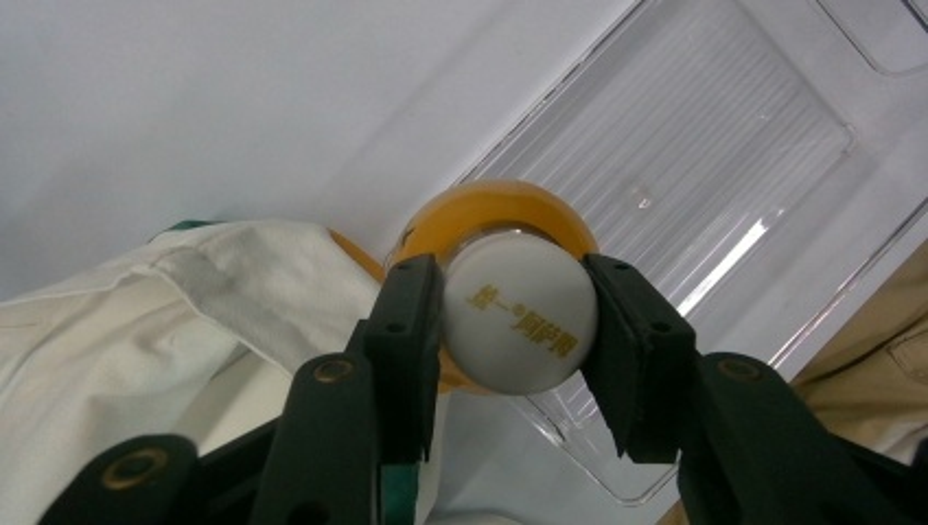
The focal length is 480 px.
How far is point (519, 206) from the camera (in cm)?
12.4
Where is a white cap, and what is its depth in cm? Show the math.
Pixel: (519, 316)
Edge pixels: (519, 235), (519, 392)
Size in pixels = 392 − 235 = 157 px
True size ≈ 3.0 cm
Depth = focal length × true size ÷ size in pixels = 480 × 3.0 ÷ 157 = 9.2 cm
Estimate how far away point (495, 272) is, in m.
0.09
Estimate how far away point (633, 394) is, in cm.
7.6
